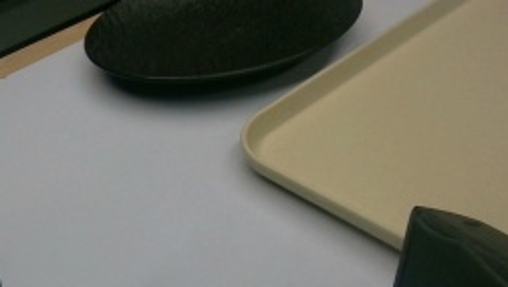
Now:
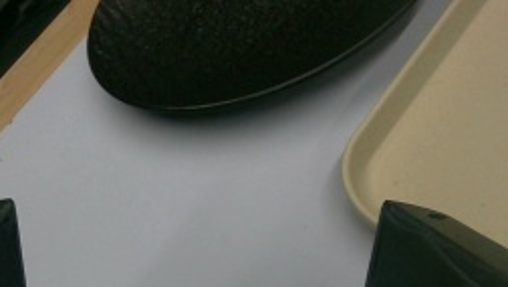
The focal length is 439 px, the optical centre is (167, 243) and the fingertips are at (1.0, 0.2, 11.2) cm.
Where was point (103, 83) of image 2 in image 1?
[93, 56]
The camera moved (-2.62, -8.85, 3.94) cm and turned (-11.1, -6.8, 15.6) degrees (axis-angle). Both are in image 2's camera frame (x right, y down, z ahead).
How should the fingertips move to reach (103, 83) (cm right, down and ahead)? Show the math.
Match in image 1: (93, 56)
Lens distortion: small
Corrected for the turn = (93, 56) rotated by (11.1, 6.8, -15.6) degrees = (77, -25)
Parallax in y = -25 - 83 = -108 px
Pixels from centre = -25 - 243 = -268 px
Depth = (focal length · move down - pixels from centre · move ahead) / parallax = (439 · (-8.85) - (-268) · 3.94) / (-108) = (-3885.15 - (-1055.92)) / (-108) = -2829.23 / (-108) = 26.2 cm
Right of the camera = (x - centre x) · depth / focal length = (103 - 167) · 26.2 / 439 = -3.8 cm
Down from the camera = (y - centre y) · depth / focal length = (83 - 243) · 26.2 / 439 = -9.5 cm
Offset = (right, down, depth) - fingertips = (-3.8, -9.5, 26.2) - (1.0, 0.2, 11.2) = (-4.8, -9.7, 15.0) cm
Between the fingers? no
